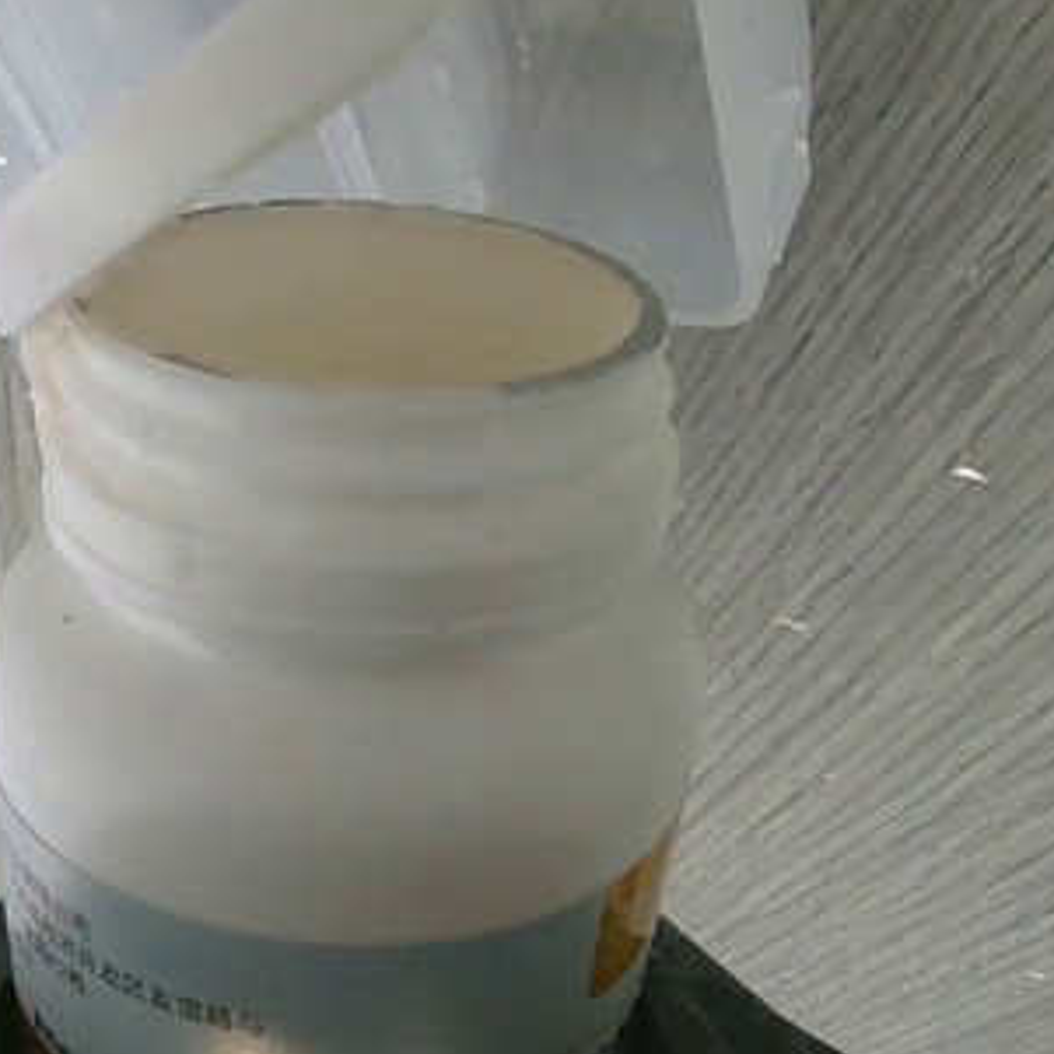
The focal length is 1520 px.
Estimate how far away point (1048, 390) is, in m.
0.13
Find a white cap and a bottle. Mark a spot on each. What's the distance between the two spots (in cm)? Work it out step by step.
White cap: at (327, 26), depth ≈ 7.1 cm
Bottle: at (337, 646), depth ≈ 8.5 cm
Difference across the image ≈ 2.9 cm
Depth difference = 8.5 - 7.1 = 1.4 cm
Straight-line distance = √(difference across the image² + depth difference²) = √(2.9² + 1.4²) = 3.2 cm
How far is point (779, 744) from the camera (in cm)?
20.3
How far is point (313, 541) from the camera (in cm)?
8.2
